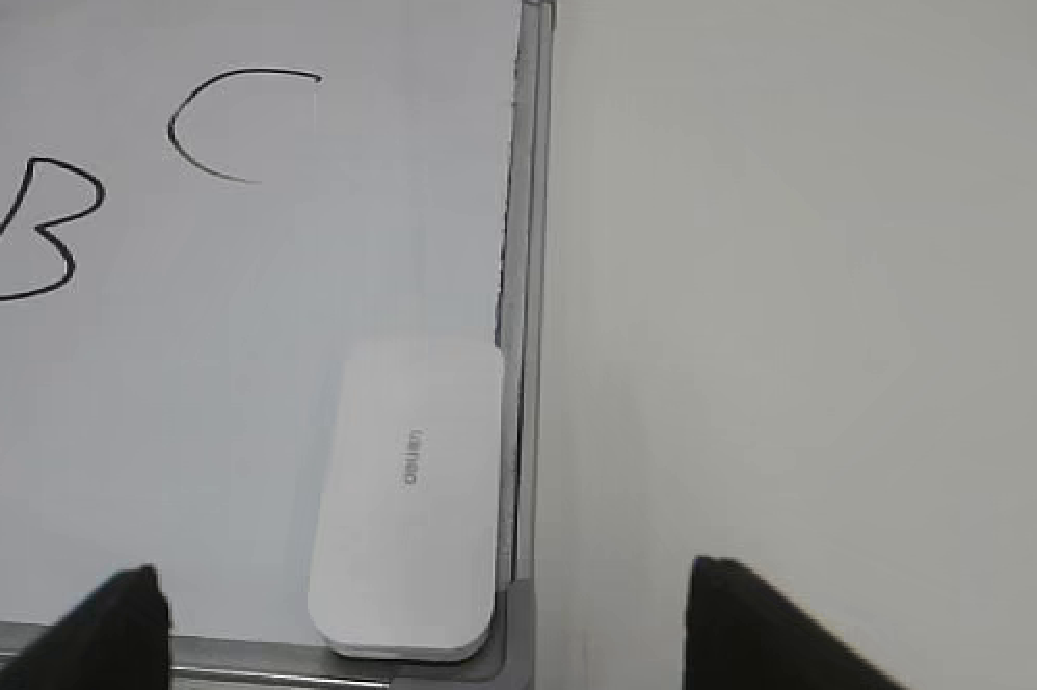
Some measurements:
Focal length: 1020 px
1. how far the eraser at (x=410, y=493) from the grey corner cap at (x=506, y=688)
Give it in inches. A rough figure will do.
~3 in
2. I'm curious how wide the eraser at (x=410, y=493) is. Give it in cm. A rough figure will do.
~6 cm
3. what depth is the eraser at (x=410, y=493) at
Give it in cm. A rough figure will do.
~36 cm
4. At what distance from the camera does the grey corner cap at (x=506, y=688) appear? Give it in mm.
~322 mm
